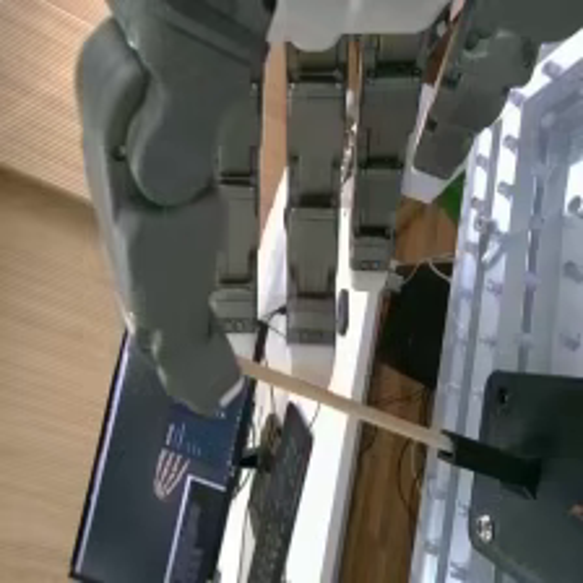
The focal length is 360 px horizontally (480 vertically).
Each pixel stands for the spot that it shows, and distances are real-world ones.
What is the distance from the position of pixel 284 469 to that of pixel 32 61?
97.45 inches

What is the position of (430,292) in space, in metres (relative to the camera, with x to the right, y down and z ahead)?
(0.311, 0.005, 0.817)

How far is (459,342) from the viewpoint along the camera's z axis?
9.40 inches

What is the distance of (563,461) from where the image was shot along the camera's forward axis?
14.9cm

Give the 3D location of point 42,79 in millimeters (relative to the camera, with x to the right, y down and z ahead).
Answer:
(-1519, -957, 2129)

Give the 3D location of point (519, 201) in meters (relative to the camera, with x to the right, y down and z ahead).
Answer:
(0.143, -0.042, 0.225)

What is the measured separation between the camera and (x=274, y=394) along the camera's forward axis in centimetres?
97.2

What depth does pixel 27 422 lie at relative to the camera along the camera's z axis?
7.175ft

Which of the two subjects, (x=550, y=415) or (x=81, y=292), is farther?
(x=81, y=292)

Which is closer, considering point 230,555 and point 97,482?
point 97,482

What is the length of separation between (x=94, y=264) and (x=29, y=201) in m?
0.498

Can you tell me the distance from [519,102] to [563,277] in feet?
0.316

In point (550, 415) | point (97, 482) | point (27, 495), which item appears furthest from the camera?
point (27, 495)

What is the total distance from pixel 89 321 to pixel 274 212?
1861 mm

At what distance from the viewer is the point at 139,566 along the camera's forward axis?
0.815 metres

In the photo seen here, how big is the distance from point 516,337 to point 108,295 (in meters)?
2.545

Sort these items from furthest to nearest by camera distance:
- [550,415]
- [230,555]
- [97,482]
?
[230,555]
[97,482]
[550,415]

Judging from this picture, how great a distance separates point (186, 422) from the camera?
831 millimetres

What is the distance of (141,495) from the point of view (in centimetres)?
82.0

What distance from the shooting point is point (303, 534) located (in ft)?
1.898

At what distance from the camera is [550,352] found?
0.639ft

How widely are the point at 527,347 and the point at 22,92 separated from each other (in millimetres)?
2745

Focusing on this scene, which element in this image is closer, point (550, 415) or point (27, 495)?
point (550, 415)
